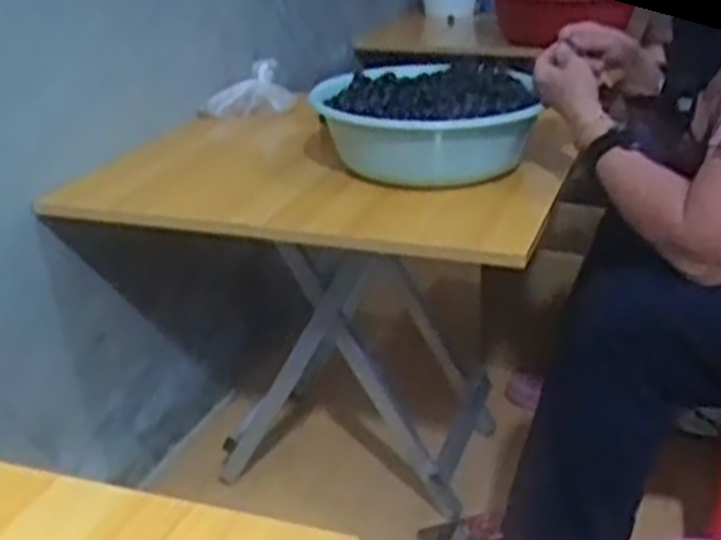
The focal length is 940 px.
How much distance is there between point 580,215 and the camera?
1768 mm

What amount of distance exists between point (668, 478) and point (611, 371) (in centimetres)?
34.6

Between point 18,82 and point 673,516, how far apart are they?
1.120 meters

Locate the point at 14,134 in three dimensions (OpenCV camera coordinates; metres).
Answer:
(-0.411, -0.161, 1.132)

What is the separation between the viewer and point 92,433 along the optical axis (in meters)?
1.368

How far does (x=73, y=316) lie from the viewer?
1281mm

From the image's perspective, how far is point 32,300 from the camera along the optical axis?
1.198 meters

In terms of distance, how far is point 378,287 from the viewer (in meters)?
1.502

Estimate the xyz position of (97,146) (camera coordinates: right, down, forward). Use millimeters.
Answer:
(-351, -165, 1269)

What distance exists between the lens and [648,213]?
1011 millimetres

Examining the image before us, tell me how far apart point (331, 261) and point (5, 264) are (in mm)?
404

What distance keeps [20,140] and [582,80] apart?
67.5cm

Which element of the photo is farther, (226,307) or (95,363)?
(226,307)

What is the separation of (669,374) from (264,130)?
2.448ft

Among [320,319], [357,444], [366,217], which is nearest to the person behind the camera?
[366,217]

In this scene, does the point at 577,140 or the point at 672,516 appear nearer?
the point at 577,140

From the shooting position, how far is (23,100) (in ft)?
3.766

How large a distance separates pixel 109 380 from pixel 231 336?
0.274 m

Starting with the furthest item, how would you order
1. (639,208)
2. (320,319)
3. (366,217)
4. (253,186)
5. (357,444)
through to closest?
(357,444), (320,319), (253,186), (366,217), (639,208)

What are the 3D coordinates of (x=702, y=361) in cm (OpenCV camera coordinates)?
(35.9, 9.6, 97.6)

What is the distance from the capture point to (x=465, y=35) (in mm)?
2536

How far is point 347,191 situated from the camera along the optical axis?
1.105 meters

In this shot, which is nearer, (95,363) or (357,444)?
(95,363)
